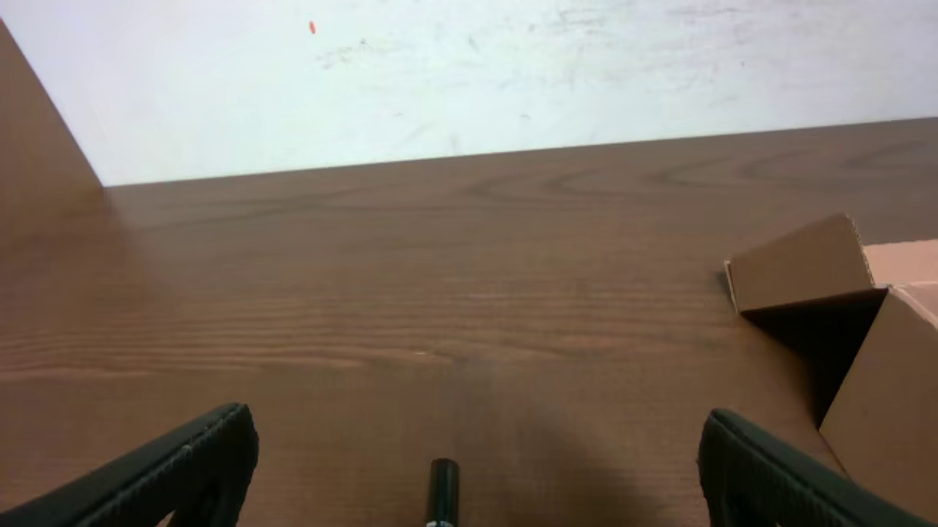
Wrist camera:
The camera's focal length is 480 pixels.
Input: Measured only along the gripper's pointing direction, how far away from the fingertips is the box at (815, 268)?
Output: 145 millimeters.
Input: Measure the sideways offset of the box from the jaws.
Output: Right 176 millimeters.
